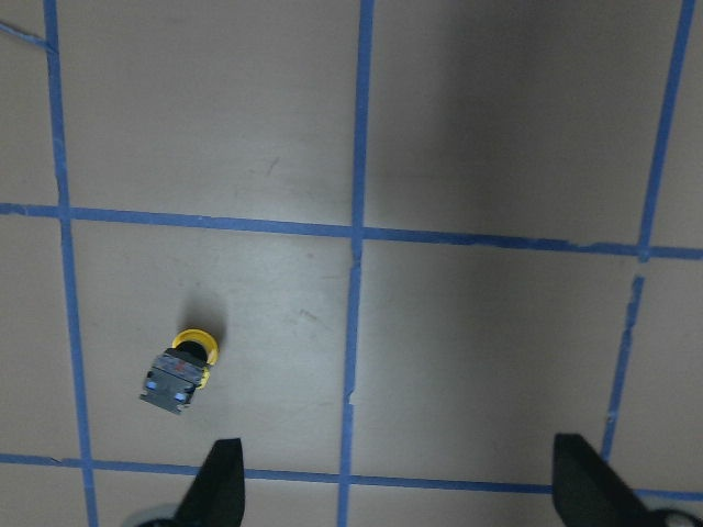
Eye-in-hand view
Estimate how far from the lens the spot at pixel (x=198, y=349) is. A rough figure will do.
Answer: Along the camera's viewing axis, the spot at pixel (x=198, y=349) is 421 mm out.
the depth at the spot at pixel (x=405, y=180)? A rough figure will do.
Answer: The distance from the camera to the spot at pixel (x=405, y=180) is 410 mm.
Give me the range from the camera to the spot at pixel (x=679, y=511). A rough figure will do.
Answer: From where the picture was taken, the spot at pixel (x=679, y=511) is about 486 mm away.
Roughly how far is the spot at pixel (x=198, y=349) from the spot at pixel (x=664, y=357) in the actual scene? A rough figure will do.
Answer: Measured in 3D, the distance from the spot at pixel (x=198, y=349) to the spot at pixel (x=664, y=357) is 406 mm.
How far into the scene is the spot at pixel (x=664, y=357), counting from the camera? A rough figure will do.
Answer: From where the picture was taken, the spot at pixel (x=664, y=357) is about 451 mm away.
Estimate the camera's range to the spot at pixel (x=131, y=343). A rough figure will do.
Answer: The distance from the camera to the spot at pixel (x=131, y=343) is 442 mm.
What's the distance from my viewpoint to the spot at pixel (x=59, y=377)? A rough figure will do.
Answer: Looking through the camera, the spot at pixel (x=59, y=377) is about 448 mm away.
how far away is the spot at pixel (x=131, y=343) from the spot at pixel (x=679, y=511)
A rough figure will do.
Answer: The spot at pixel (x=679, y=511) and the spot at pixel (x=131, y=343) are 537 mm apart.
